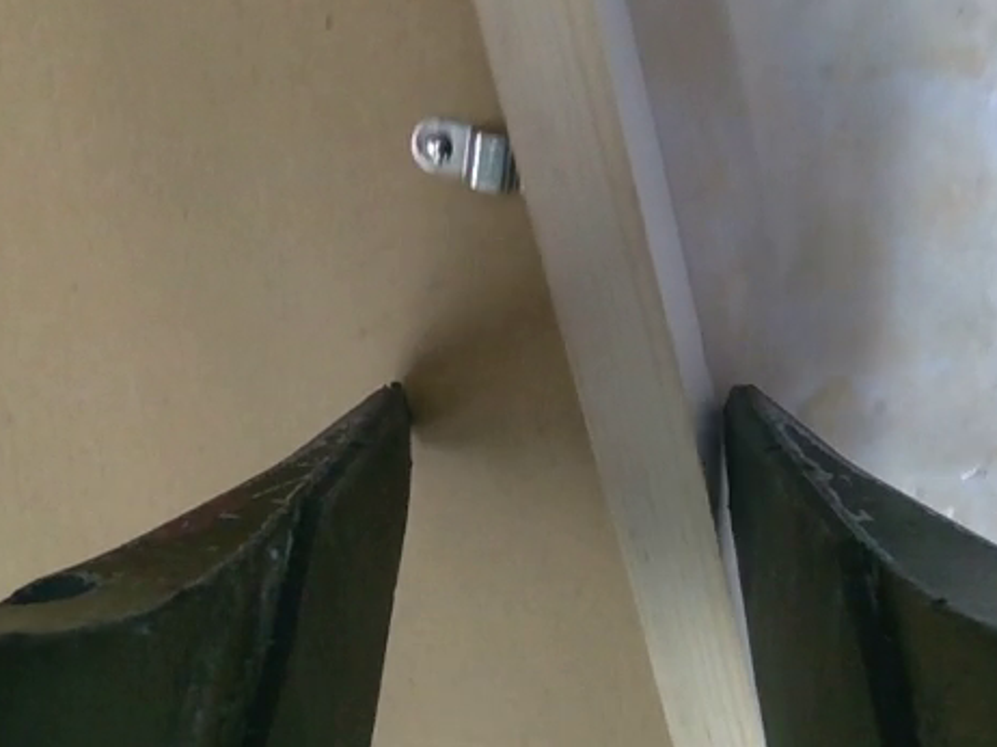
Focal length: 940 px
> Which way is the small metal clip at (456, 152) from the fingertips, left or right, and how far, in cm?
I'd say 1.8 centimeters left.
